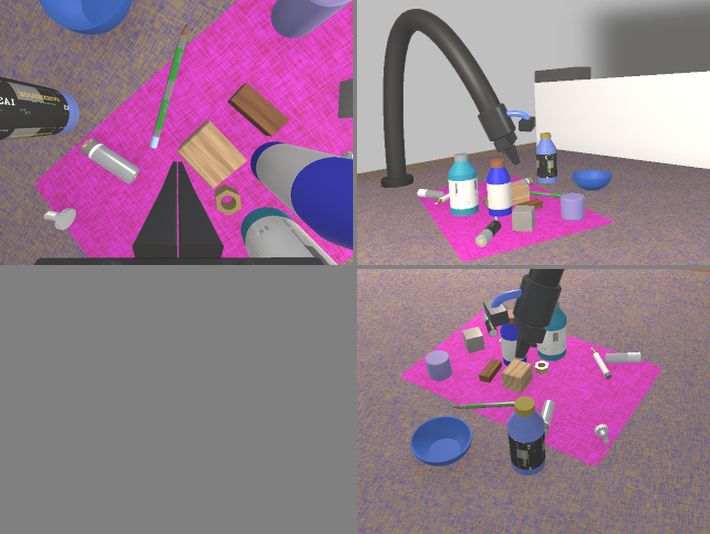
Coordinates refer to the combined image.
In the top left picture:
(1) Which side of the fingers is the battery on, and how far over in millimetres?
Solution: left by 77 mm
(2) What's the distance to the nut from the camera position in millimetres?
Solution: about 161 mm
(3) Left or right: which way must the jaws travel to line up with the nut?
Solution: right
(4) In gripper coordinates, how is the pencil offset from the fingertips in millimetres?
Solution: left by 9 mm, up by 33 mm and forward by 97 mm
(5) How far ahead of your fingertips is the battery, counting only the way the gripper faces in millimetres?
Solution: about 64 mm
